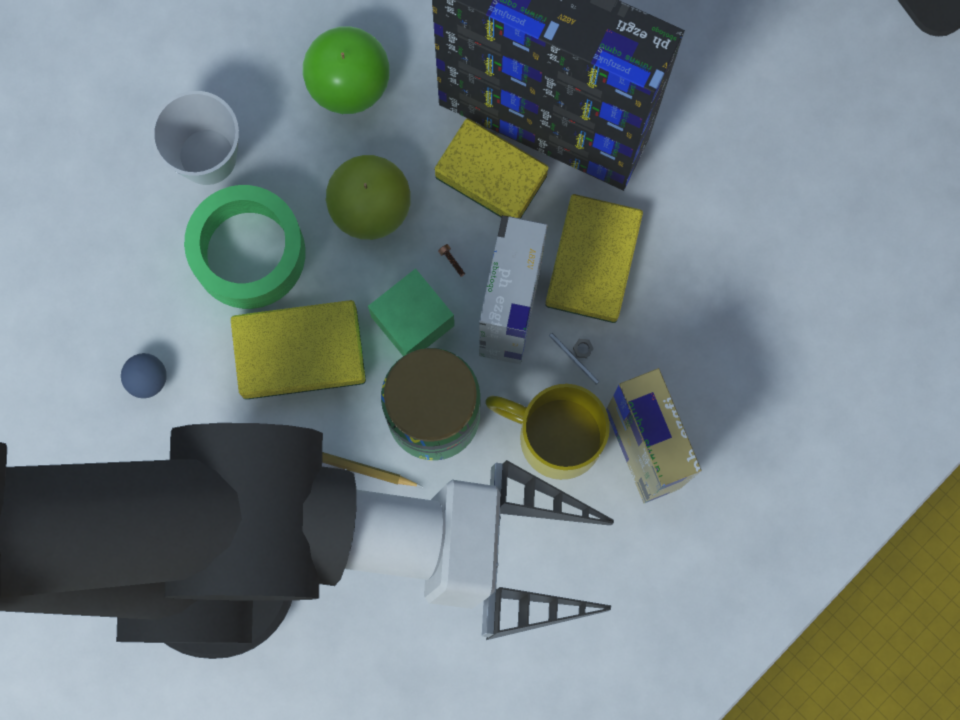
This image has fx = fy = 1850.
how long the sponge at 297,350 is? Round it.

Around 0.1 m

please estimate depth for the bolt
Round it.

Around 1.7 m

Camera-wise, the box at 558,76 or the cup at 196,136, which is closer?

The box

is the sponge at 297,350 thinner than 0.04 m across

No

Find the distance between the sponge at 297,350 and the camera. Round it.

Around 1.6 m

